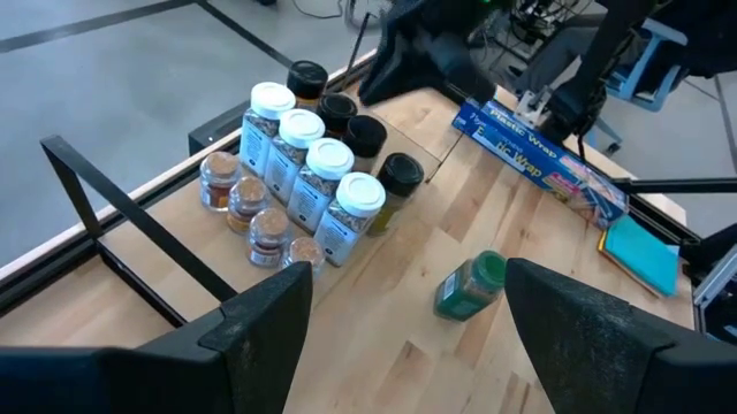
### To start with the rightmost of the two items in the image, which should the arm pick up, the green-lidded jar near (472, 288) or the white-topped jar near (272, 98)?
the green-lidded jar

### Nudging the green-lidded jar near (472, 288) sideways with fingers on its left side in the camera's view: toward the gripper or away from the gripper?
away from the gripper

